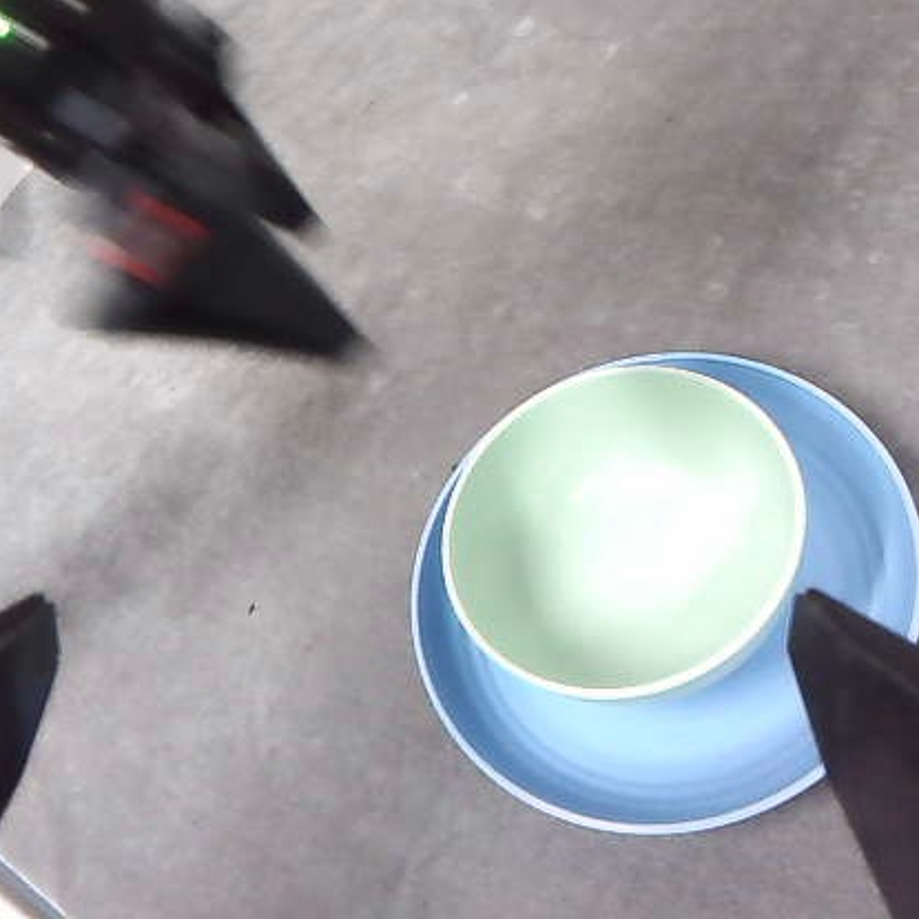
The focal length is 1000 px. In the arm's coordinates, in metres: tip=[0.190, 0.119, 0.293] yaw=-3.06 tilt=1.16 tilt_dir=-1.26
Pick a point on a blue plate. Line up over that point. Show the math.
Blue plate: at (703, 758)
Going straight down, the gripper lands: below the image
Gap right in the image ≈ -0.021 m
Gap up in the image ≈ 0.082 m
Image right, in the arm's axes = (cos(yaw), sin(yaw)) = (cos(-3.06), sin(-3.06)) = (-0.997, -0.082)
Image up, in the arm's axes = (-sin(yaw), cos(yaw)) = (0.082, -0.997)
Move = gap right × image right + gap up × image up = -0.021 × (-0.997, -0.082) + 0.082 × (0.082, -0.997) = (0.028, -0.080) m
Target = tip + move = (0.190, 0.119) + (0.028, -0.080) = (0.218, 0.039) m
Length of the move = √(0.028² + (-0.080)²) = 0.085 m
Already lined up (within 0.02 m)? 0.085 ≥ 0.02, so no
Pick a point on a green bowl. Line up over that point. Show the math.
Green bowl: at (623, 521)
Going straight down, the gripper lands: below the image
Gap right in the image ≈ -0.034 m
Gap up in the image ≈ 0.182 m
Image right, in the arm's axes = (cos(yaw), sin(yaw)) = (cos(-3.06), sin(-3.06)) = (-0.997, -0.082)
Image up, in the arm's axes = (-sin(yaw), cos(yaw)) = (0.082, -0.997)
Move = gap right × image right + gap up × image up = -0.034 × (-0.997, -0.082) + 0.182 × (0.082, -0.997) = (0.049, -0.179) m
Target = tip + move = (0.190, 0.119) + (0.049, -0.179) = (0.239, -0.060) m
Length of the move = √(0.049² + (-0.179)²) = 0.186 m
Already lined up (within 0.02 m)? 0.186 ≥ 0.02, so no
